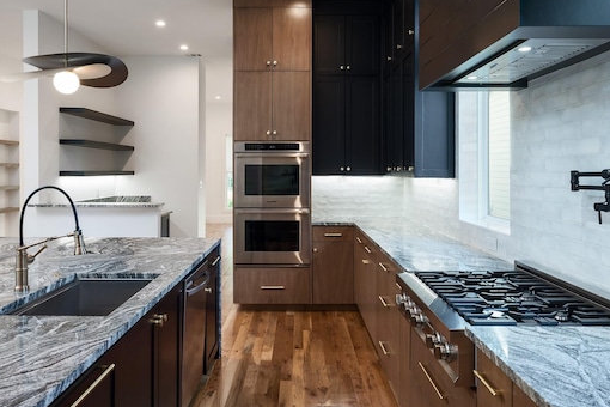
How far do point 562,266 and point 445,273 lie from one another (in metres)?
0.49

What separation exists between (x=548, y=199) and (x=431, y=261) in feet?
2.19

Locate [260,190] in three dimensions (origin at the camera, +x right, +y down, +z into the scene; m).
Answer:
(-0.43, -0.12, 4.37)

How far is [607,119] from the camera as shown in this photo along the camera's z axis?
1.78 metres

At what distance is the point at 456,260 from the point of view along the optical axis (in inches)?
105

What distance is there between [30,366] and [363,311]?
3.16 metres

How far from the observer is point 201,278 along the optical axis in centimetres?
267

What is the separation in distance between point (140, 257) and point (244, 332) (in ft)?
5.60

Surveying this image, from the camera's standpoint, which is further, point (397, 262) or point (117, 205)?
point (117, 205)

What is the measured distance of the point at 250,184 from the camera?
4362 mm

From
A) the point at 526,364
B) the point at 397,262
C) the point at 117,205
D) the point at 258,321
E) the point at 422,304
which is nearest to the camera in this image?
the point at 526,364

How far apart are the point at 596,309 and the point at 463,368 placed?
0.59 m

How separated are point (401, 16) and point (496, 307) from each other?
9.26 ft

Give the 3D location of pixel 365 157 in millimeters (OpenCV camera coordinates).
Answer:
(583, -452, 4496)

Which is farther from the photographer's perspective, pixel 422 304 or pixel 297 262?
pixel 297 262

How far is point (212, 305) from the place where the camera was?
3.01 meters

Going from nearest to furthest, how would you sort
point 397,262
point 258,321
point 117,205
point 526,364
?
point 526,364 < point 397,262 < point 258,321 < point 117,205

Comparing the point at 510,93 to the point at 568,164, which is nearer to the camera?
the point at 568,164

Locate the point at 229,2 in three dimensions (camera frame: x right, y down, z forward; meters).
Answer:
(-0.79, -2.08, 4.63)

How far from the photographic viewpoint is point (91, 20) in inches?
201

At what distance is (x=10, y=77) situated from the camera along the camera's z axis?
2.70 m

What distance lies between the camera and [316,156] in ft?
14.8

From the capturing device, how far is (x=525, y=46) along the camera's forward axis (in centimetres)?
154
